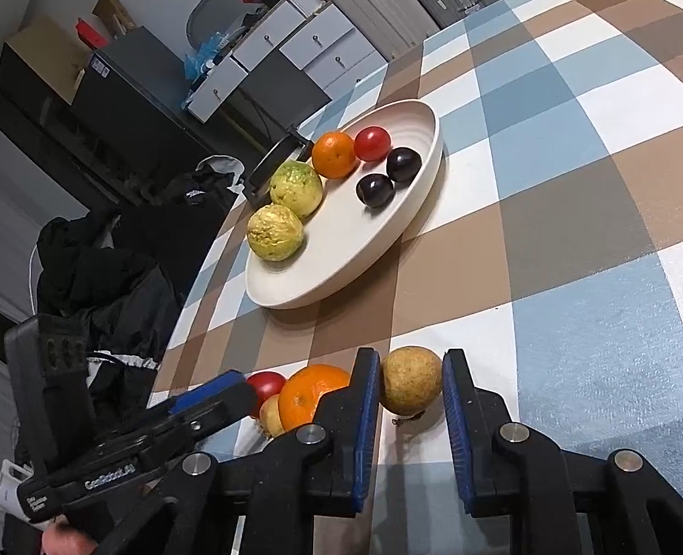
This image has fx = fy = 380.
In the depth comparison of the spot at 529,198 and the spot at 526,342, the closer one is the spot at 526,342.
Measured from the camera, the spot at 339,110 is 20.3 inches away.
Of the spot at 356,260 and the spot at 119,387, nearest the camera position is the spot at 356,260.
